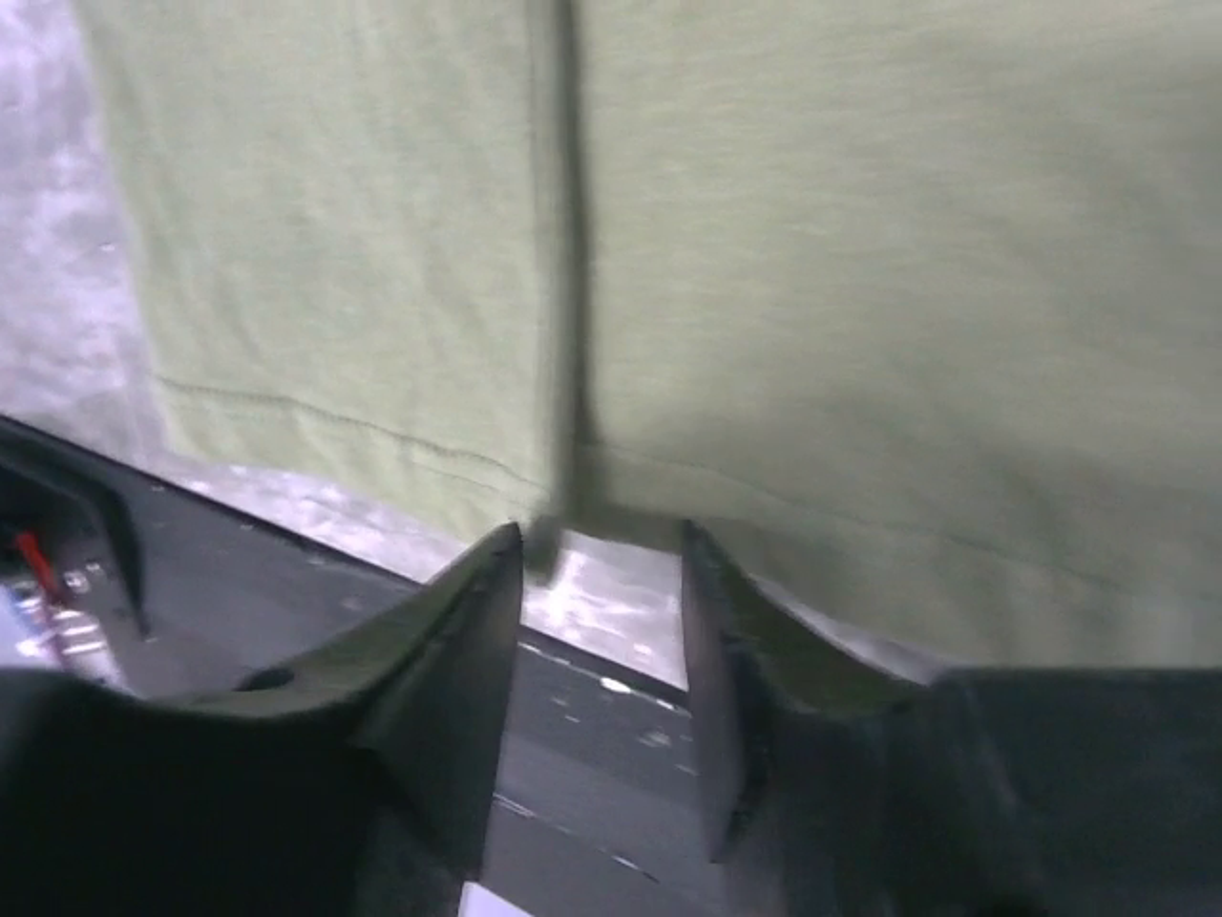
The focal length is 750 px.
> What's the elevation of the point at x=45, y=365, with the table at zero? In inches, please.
0.0 inches.
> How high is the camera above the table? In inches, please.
4.8 inches.
